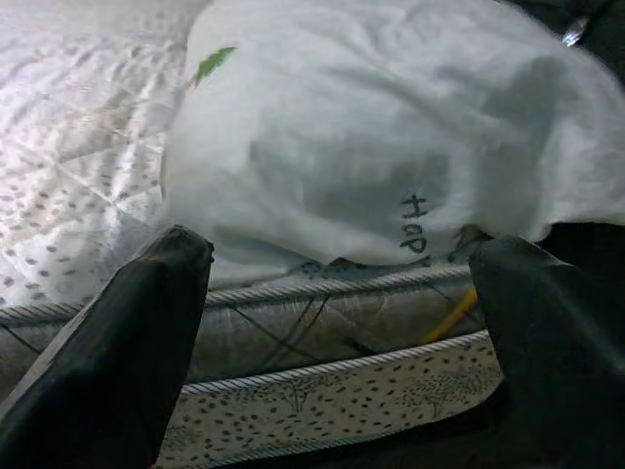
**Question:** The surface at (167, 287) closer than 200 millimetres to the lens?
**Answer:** yep

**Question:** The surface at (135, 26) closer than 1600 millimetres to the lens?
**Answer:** yep

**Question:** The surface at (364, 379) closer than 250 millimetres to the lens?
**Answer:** nope

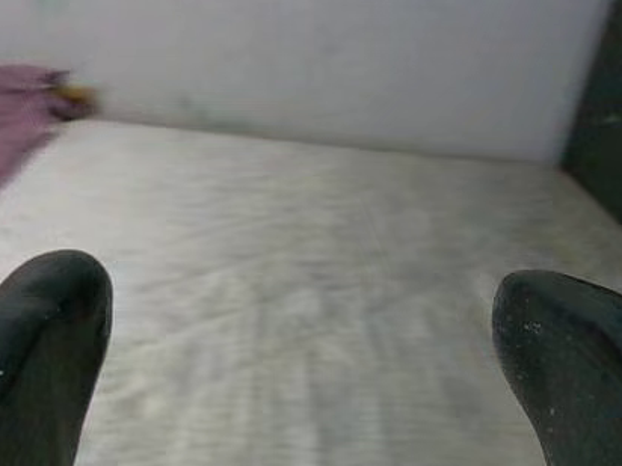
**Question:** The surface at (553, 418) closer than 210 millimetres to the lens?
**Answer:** yep

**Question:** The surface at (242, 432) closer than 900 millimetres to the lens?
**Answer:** yep

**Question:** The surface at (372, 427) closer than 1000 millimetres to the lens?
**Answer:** yep

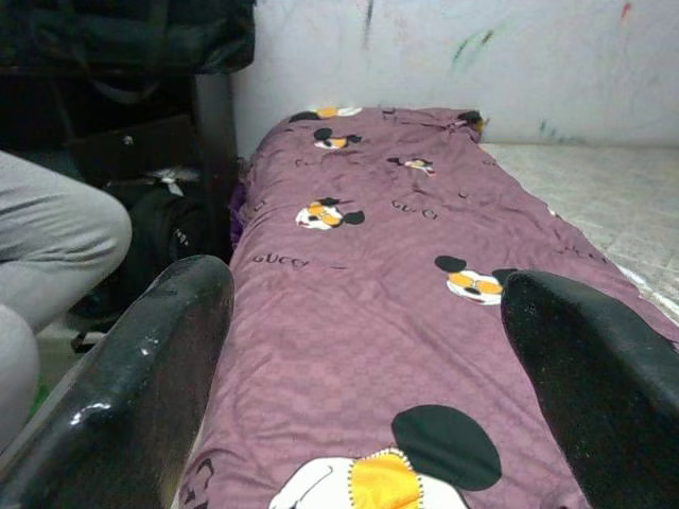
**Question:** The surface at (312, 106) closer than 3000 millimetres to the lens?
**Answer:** yep

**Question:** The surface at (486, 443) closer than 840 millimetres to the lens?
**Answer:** yep

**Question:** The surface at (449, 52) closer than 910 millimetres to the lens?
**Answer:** nope

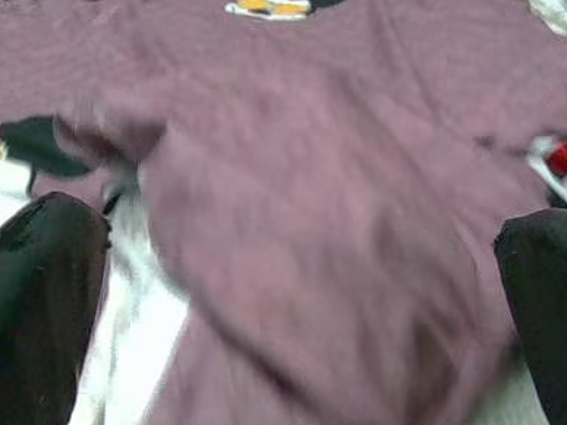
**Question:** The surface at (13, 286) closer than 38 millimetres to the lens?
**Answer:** nope

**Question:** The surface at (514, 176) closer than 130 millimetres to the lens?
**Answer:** nope

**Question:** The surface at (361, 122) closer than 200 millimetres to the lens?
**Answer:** nope

